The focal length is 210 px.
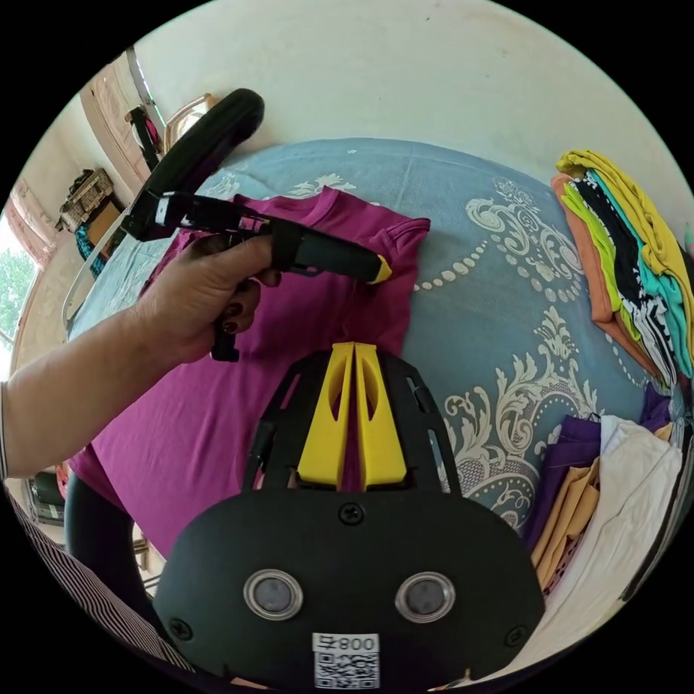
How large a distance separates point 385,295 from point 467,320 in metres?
0.111

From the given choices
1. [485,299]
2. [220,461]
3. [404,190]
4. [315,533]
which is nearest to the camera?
[315,533]

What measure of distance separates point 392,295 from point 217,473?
1.035 ft

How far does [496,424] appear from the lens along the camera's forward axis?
189 mm

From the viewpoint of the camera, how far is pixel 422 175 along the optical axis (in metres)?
0.391

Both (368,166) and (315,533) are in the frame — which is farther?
(368,166)

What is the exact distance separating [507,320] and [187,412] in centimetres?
45.8

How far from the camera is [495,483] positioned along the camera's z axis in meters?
0.163

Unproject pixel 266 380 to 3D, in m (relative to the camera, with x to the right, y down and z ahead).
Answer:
(-0.098, 0.040, 0.244)

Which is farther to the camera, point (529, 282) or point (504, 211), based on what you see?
point (504, 211)

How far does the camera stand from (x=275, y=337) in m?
0.265

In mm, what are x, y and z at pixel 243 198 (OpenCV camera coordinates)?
(-261, -375, 420)

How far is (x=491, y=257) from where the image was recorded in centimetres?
27.6

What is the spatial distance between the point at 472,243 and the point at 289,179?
1.604 feet

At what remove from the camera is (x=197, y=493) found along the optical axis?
0.193m

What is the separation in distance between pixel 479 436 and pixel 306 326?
24.2 cm

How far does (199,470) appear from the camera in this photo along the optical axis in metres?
0.205

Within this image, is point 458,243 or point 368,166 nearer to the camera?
point 458,243

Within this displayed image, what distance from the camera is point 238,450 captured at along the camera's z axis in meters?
0.212

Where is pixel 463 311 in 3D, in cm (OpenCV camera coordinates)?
(15.0, -4.6, 24.7)

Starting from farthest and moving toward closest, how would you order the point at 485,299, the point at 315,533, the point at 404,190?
the point at 404,190, the point at 485,299, the point at 315,533

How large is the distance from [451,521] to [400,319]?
0.226 m

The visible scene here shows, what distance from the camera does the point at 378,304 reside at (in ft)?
0.855
